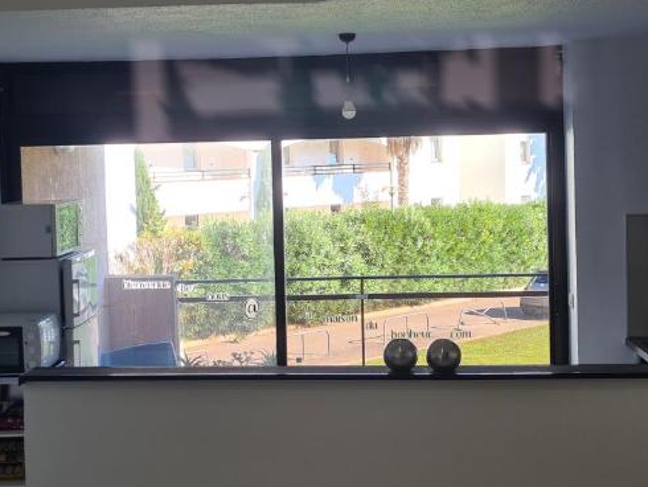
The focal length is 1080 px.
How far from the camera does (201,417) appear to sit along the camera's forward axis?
14.6 ft

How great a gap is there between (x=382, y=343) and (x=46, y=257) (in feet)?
7.01

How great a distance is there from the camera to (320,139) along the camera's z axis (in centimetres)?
660

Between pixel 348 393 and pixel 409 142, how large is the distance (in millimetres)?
2554

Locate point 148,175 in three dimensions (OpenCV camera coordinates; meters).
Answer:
(-1.09, -0.42, 6.69)

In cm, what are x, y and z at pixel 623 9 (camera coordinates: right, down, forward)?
(131, -102, 475)

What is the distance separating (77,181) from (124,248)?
51 centimetres

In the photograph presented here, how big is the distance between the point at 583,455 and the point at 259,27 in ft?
7.57

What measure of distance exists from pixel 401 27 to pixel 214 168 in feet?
6.46

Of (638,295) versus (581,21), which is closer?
(581,21)

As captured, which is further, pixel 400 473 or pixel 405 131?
pixel 405 131

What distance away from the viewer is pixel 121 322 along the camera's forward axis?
6.78m

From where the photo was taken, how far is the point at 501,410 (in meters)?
4.37

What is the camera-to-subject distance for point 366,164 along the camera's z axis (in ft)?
21.7

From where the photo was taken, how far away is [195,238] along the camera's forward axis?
6.69 meters

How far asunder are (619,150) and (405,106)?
1265 millimetres

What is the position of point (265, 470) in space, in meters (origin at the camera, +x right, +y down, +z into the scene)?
(-0.24, 0.92, 4.44)

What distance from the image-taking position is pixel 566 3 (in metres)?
4.49

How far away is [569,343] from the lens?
655 cm

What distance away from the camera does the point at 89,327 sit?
20.8 ft

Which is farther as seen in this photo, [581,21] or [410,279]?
[410,279]
